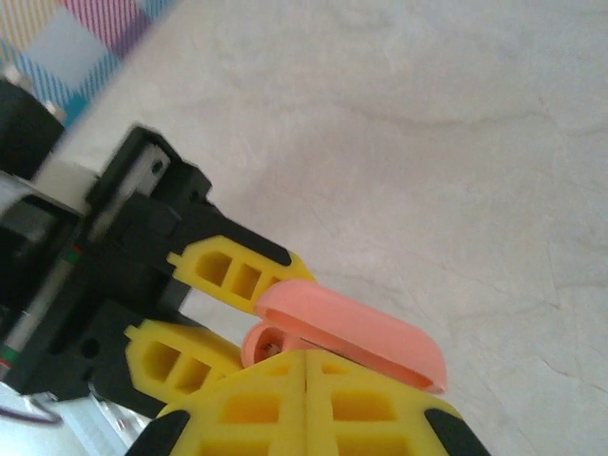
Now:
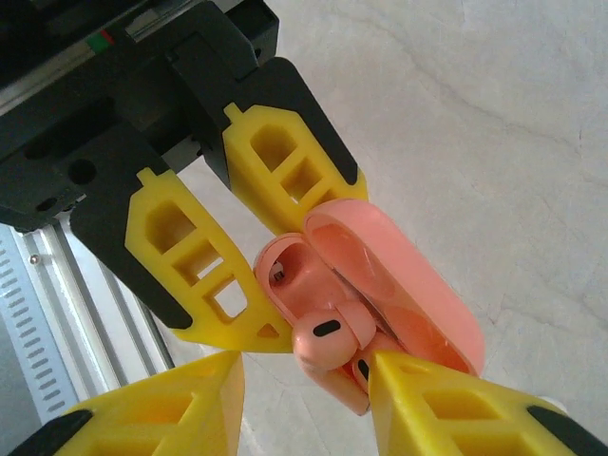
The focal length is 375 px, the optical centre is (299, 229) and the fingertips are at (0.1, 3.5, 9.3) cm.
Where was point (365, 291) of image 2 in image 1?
[327, 346]
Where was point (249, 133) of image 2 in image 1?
[191, 267]
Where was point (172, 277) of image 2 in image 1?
[178, 396]
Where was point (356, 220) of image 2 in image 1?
[283, 300]
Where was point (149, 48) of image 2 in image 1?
[106, 245]
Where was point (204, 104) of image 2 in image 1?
[152, 264]
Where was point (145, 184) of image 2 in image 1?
[132, 338]
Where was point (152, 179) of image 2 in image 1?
[135, 332]
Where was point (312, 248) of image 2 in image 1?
[278, 326]
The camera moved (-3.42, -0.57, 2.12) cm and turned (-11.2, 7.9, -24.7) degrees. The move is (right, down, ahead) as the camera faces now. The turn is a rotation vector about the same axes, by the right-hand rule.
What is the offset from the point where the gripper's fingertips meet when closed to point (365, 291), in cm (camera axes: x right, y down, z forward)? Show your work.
Same point in image 1: (327, 346)
Lens distortion: small
With the camera's turn undone = (327, 346) rotated by (11.2, -7.9, 24.7) degrees = (242, 262)
Shift in x = 242 - 365 = -123 px
Pixels from centre = 242 - 299 = -57 px
Depth = (focal length * move right - pixels from centre * move ahead) / shift = (375 * (-3.42) - (-57) * 2.12) / (-123) = (-1282.5 - (-120.84)) / (-123) = -1161.66 / (-123) = 9.4 cm
Right of the camera = (x - centre x) * depth / focal length = (365 - 299) * 9.4 / 375 = 1.7 cm
Down from the camera = (y - centre y) * depth / focal length = (291 - 229) * 9.4 / 375 = 1.6 cm
Offset = (right, down, depth) - fingertips = (1.7, 1.6, 9.4) - (0.1, 3.5, 9.3) = (1.6, -1.9, 0.1) cm
Between the fingers? maybe
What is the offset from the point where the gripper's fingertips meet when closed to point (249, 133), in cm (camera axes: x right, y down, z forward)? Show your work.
Same point in image 1: (191, 267)
Lens distortion: small
With the camera's turn undone = (191, 267) rotated by (11.2, -7.9, 24.7) degrees = (142, 132)
Shift in x = 142 - 249 = -107 px
Pixels from centre = 142 - 299 = -157 px
Depth = (focal length * move right - pixels from centre * move ahead) / shift = (375 * (-3.42) - (-157) * 2.12) / (-107) = (-1282.5 - (-332.84)) / (-107) = -949.66 / (-107) = 8.9 cm
Right of the camera = (x - centre x) * depth / focal length = (249 - 299) * 8.9 / 375 = -1.2 cm
Down from the camera = (y - centre y) * depth / focal length = (133 - 229) * 8.9 / 375 = -2.3 cm
Offset = (right, down, depth) - fingertips = (-1.2, -2.3, 8.9) - (0.1, 3.5, 9.3) = (-1.3, -5.8, -0.4) cm
Between the fingers? no
